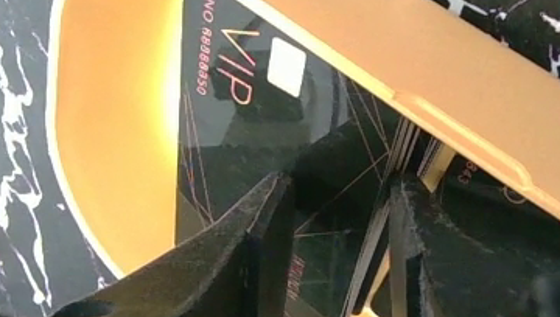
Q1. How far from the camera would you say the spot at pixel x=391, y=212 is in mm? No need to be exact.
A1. 130

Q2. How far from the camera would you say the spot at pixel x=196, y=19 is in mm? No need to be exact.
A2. 147

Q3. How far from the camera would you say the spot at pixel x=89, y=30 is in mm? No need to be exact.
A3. 161

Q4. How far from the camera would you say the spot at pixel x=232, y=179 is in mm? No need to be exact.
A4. 164

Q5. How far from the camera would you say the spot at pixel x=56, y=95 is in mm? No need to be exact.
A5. 171

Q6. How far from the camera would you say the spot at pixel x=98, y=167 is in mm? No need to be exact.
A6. 187

